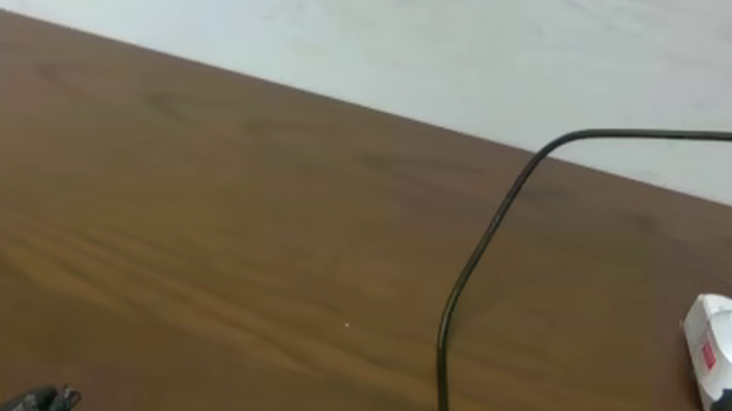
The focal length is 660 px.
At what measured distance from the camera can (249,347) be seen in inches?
13.37

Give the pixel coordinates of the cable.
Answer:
[444,347]

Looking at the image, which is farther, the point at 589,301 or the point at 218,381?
the point at 589,301

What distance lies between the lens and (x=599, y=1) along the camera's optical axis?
1.765 ft

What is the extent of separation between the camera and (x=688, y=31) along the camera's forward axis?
0.53 meters

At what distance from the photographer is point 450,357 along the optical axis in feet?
1.15

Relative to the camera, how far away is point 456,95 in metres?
0.61

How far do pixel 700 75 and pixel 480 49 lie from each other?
0.19 meters

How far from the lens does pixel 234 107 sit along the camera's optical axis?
0.60 metres

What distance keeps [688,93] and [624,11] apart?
9.3 centimetres

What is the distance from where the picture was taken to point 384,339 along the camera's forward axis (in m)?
0.36

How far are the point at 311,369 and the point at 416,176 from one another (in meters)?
0.23

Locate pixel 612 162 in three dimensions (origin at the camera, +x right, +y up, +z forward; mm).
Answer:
(231, 41, 604)

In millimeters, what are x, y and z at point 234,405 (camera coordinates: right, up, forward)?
(-60, -93, 306)

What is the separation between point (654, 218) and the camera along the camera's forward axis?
520 mm

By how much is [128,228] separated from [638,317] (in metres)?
0.33

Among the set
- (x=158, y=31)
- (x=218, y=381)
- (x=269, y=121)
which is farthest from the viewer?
(x=158, y=31)

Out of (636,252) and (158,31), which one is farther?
(158,31)
